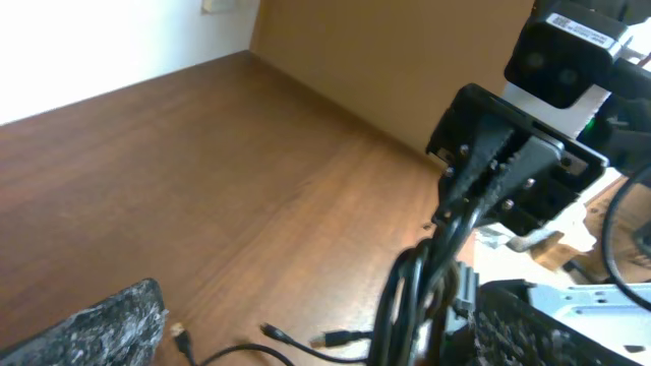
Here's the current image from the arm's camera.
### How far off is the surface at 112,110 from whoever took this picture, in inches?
23.9 in

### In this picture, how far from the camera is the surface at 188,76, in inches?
30.7 in

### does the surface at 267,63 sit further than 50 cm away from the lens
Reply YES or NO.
YES

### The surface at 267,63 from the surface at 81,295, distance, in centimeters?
78.9 cm

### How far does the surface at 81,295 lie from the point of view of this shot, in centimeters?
38.0 cm

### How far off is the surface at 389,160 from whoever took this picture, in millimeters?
857 mm

